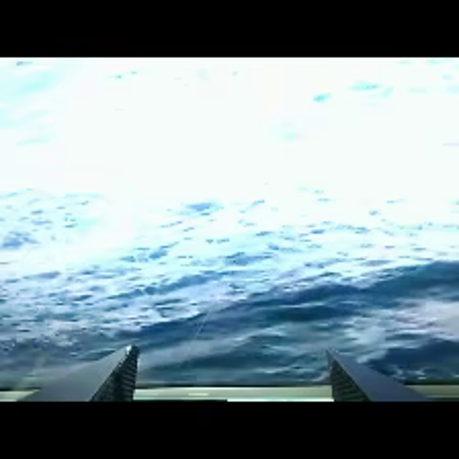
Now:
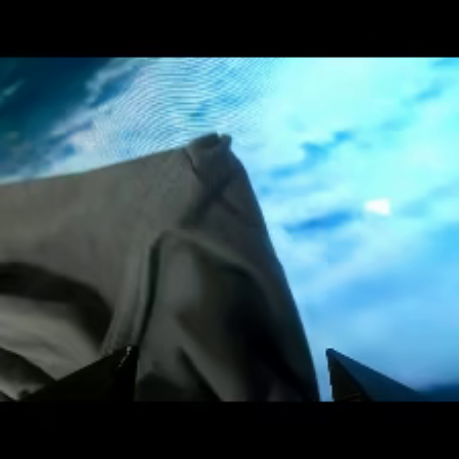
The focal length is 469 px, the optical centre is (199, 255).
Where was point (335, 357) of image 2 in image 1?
on the gripper
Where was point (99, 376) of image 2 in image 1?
on the gripper
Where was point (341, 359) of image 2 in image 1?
on the gripper
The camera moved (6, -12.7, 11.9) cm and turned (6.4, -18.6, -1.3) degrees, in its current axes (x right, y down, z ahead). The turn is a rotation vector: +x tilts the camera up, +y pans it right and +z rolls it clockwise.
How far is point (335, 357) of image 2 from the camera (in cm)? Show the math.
Same point in image 1: it moves with the camera, so can't triangulate
Depth by eye: about 18.2 cm
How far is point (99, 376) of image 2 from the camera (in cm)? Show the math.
Same point in image 1: it moves with the camera, so can't triangulate
Depth by eye: about 15.8 cm
